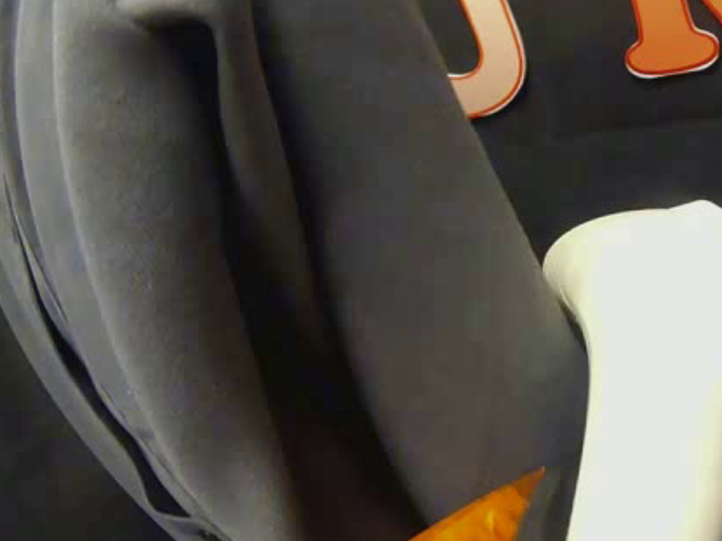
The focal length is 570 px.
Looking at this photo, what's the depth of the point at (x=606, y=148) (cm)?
About 72.4 cm
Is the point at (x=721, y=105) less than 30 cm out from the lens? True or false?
False
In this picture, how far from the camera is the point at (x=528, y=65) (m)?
About 0.736 m
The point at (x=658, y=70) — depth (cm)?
About 61.4 cm
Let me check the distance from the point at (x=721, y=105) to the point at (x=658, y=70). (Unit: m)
About 0.098 m
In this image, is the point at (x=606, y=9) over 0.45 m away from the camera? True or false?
True
